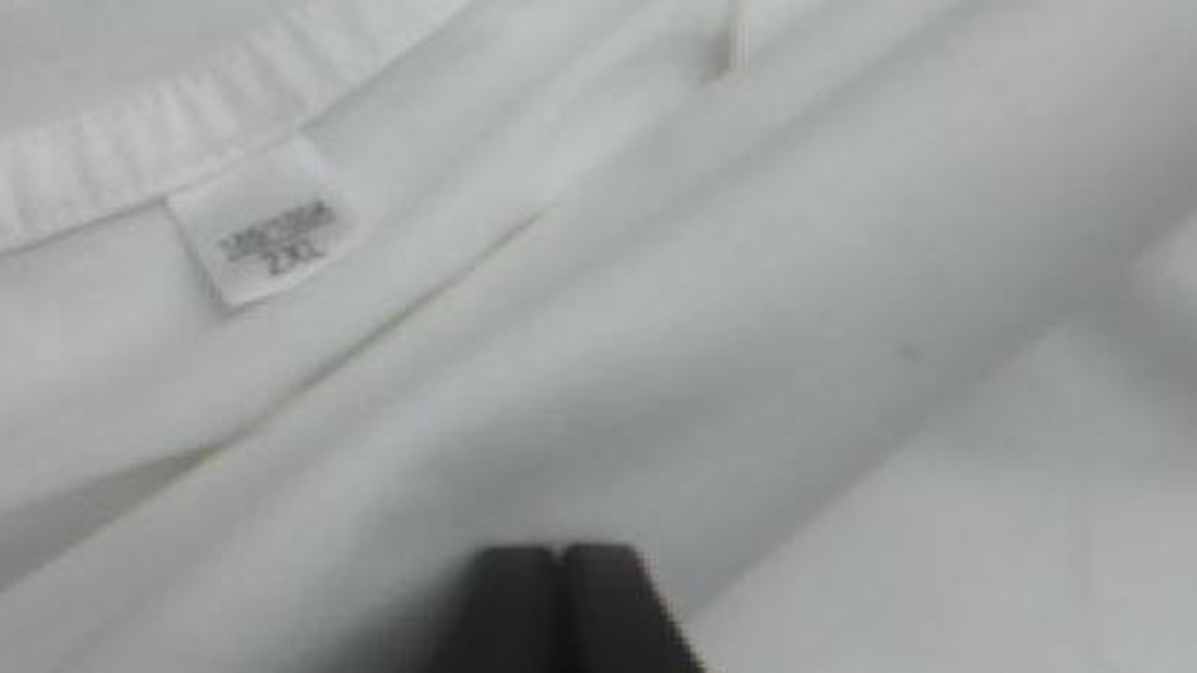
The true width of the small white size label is 1.5 centimeters.
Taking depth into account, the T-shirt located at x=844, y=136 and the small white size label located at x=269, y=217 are 5.8 centimeters apart.
